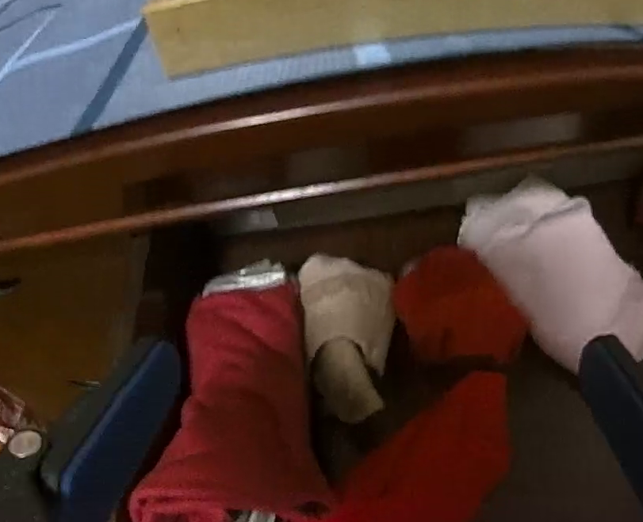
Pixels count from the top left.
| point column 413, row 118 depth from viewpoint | 6.1 in |
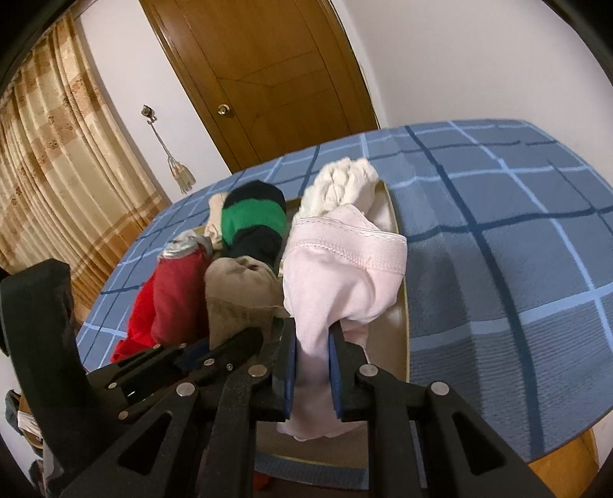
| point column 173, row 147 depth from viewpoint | 40.6 in |
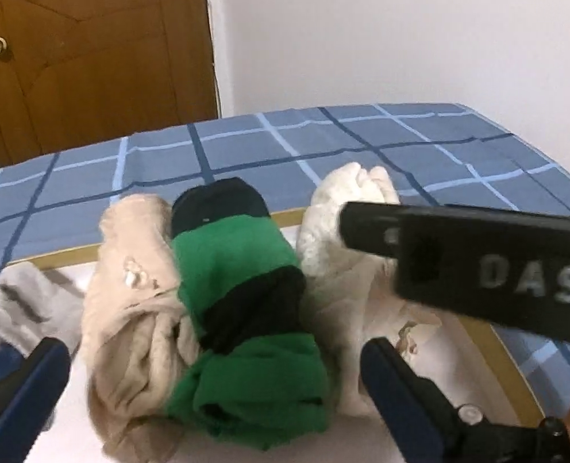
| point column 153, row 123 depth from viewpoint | 46.3 in |
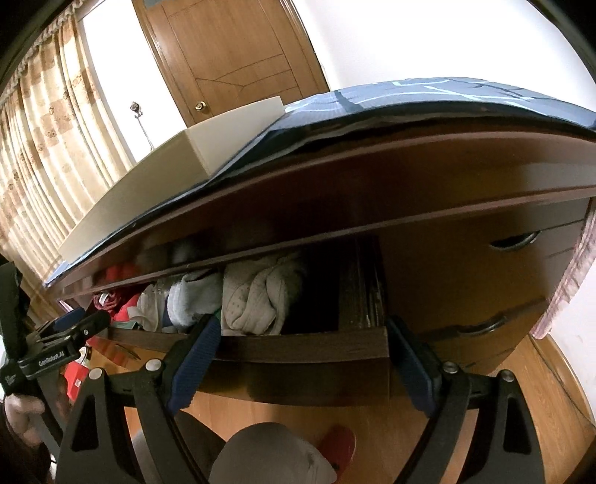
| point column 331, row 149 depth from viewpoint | 3.6 in |
